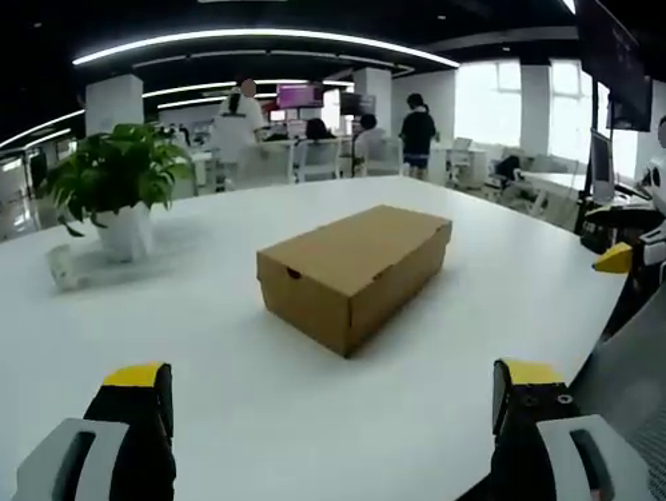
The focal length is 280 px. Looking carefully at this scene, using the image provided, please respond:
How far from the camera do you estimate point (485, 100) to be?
177.89 inches

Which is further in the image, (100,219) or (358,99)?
(358,99)

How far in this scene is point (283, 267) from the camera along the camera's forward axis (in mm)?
329

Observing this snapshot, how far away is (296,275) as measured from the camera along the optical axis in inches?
12.55

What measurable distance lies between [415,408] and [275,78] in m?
7.33

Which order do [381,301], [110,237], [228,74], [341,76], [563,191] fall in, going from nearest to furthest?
[381,301]
[110,237]
[563,191]
[228,74]
[341,76]

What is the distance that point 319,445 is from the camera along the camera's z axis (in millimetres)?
208

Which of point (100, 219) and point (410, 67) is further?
point (410, 67)

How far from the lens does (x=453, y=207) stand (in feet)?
2.84

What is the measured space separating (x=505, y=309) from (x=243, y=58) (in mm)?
6381

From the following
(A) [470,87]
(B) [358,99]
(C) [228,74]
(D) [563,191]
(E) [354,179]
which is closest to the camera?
(E) [354,179]

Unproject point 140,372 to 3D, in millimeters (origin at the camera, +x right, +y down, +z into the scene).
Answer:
(-75, 48, 84)

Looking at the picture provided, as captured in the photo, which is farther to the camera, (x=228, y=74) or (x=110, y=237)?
(x=228, y=74)

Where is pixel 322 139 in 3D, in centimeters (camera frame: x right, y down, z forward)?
(-10.7, -112.8, 273.7)

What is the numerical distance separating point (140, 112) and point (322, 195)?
563.3 centimetres

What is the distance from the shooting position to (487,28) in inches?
124.36

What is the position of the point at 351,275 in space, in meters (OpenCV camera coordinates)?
(0.020, 0.027, 0.305)

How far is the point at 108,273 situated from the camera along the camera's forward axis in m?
0.47

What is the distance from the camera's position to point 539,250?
0.56m

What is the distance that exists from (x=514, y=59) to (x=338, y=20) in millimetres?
3391

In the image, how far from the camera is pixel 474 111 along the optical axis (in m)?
4.79

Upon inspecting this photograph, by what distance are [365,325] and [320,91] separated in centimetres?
365.1

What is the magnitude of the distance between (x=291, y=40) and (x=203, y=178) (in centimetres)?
322.2
